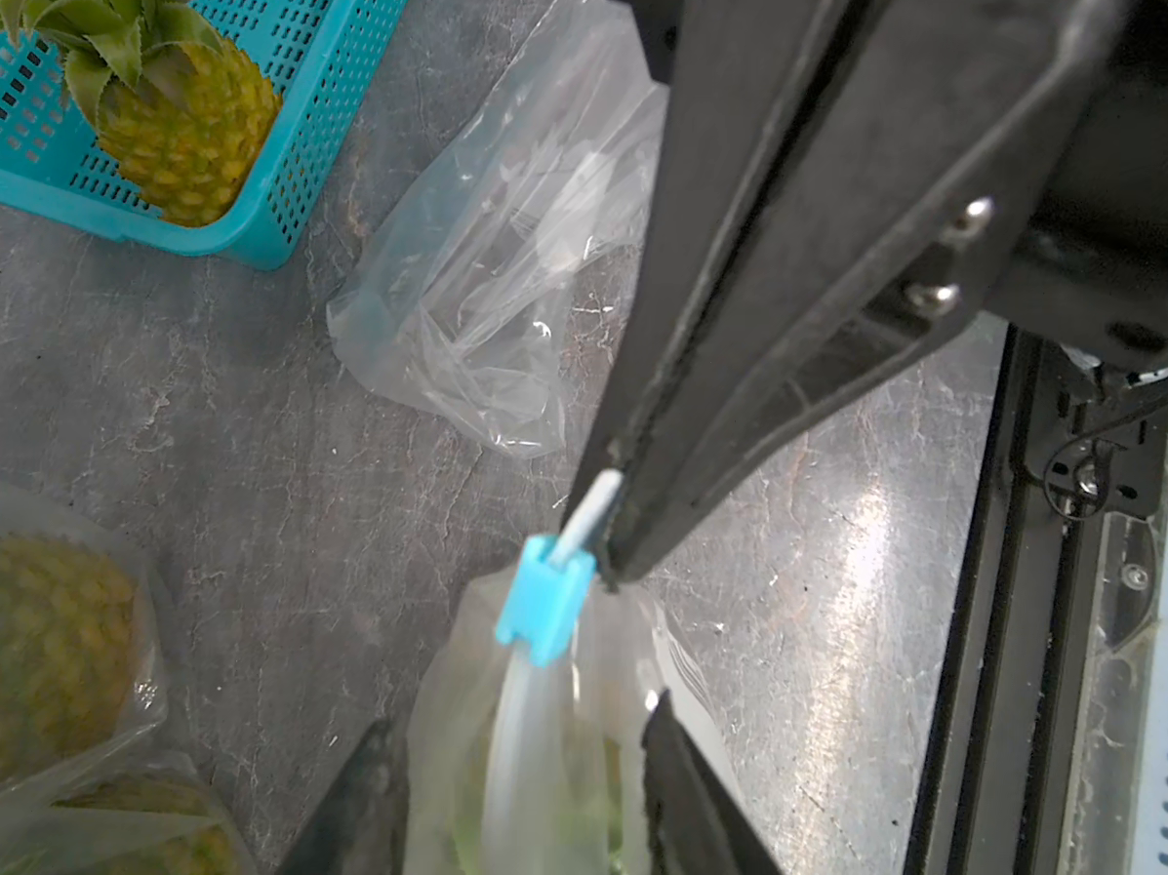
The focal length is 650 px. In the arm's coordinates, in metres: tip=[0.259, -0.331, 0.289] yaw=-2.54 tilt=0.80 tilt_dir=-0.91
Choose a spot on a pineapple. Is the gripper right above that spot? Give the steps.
Pineapple: at (179, 103)
Where the gripper would land: (549, 652)
Error right in the picture ≈ -0.175 m
Error up in the picture ≈ 0.239 m
Picture right, in the arm's axes = (cos(yaw), sin(yaw)) = (cos(-2.54), sin(-2.54)) = (-0.824, -0.566)
Picture up, in the arm's axes = (-sin(yaw), cos(yaw)) = (0.566, -0.824)
Move = error right * picture right + error up * picture up = -0.175 * (-0.824, -0.566) + 0.239 * (0.566, -0.824) = (0.279, -0.098) m
Target = tip + move = (0.259, -0.331) + (0.279, -0.098) = (0.538, -0.429) m
Length of the move = sqrt(0.279^2 + (-0.098)^2) = 0.296 m
Lined up (within 0.02 m)? 0.296 >= 0.02, so no
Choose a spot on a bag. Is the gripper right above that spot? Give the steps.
Bag: at (445, 318)
Where the gripper would land: (549, 652)
Error right in the picture ≈ -0.064 m
Error up in the picture ≈ 0.187 m
Picture right, in the arm's axes = (cos(yaw), sin(yaw)) = (cos(-2.54), sin(-2.54)) = (-0.824, -0.566)
Picture up, in the arm's axes = (-sin(yaw), cos(yaw)) = (0.566, -0.824)
Move = error right * picture right + error up * picture up = -0.064 * (-0.824, -0.566) + 0.187 * (0.566, -0.824) = (0.159, -0.118) m
Target = tip + move = (0.259, -0.331) + (0.159, -0.118) = (0.418, -0.449) m
Length of the move = sqrt(0.159^2 + (-0.118)^2) = 0.198 m
Lined up (within 0.02 m)? 0.198 >= 0.02, so no
